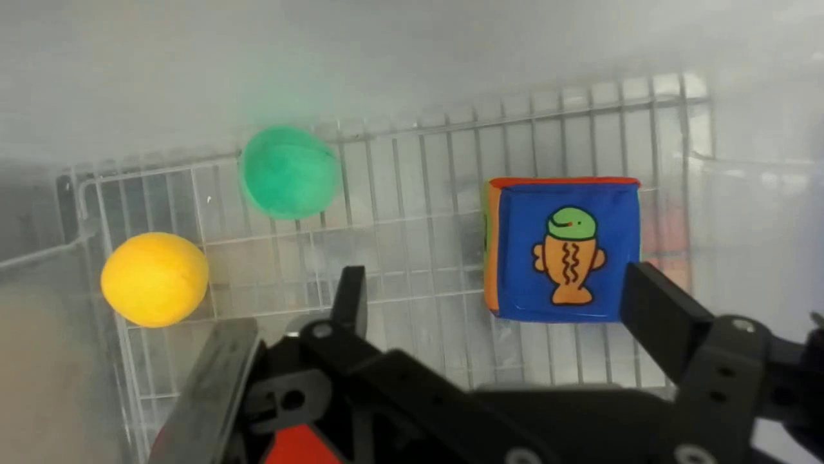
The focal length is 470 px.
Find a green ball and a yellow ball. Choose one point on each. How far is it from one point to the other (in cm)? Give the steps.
Green ball: pixel (290, 165), depth ≈ 29.7 cm
Yellow ball: pixel (156, 269), depth ≈ 31.1 cm
Gap across the image ≈ 11.3 cm
Depth gap = 31.1 - 29.7 = 1.4 cm
Distance = √(gap across the image² + depth gap²) = √(11.3² + 1.4²) = 11.4 cm
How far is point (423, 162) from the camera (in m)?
0.344
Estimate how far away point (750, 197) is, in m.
0.323
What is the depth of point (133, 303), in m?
0.310
